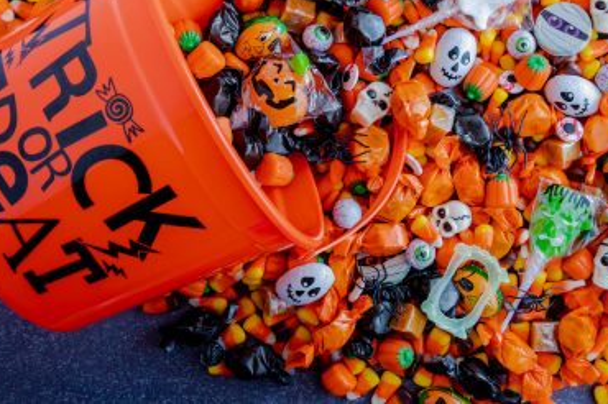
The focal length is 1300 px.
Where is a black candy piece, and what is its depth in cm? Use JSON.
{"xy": [257, 362], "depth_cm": 77.9}
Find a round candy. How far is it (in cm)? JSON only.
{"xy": [562, 28], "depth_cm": 79.2}
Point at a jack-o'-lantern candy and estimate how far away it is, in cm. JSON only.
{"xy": [278, 92], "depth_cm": 72.7}
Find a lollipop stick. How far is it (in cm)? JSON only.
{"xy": [421, 25], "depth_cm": 78.2}
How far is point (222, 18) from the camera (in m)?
0.75
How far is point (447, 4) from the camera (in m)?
0.78
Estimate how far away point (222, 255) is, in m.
0.66
